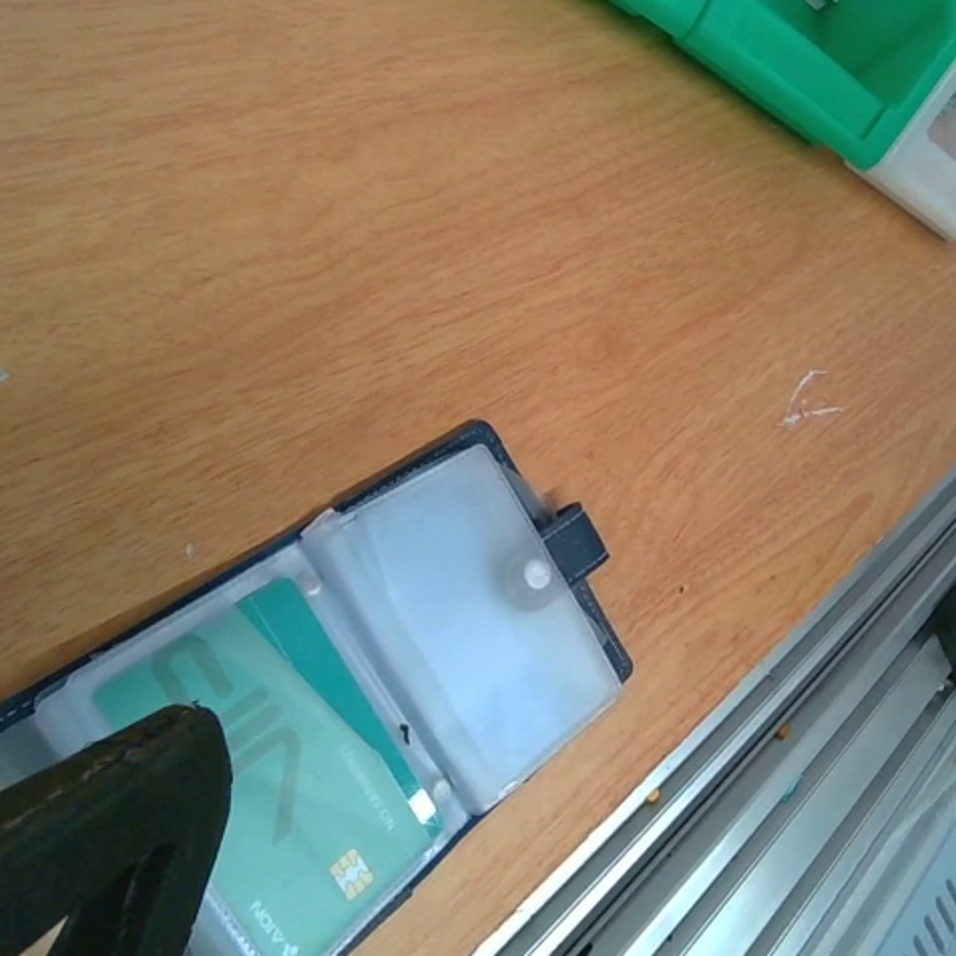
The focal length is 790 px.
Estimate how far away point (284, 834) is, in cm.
19.5
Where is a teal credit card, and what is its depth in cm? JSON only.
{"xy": [324, 832], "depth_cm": 20.1}
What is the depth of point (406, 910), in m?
0.221
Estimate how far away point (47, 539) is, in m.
0.190
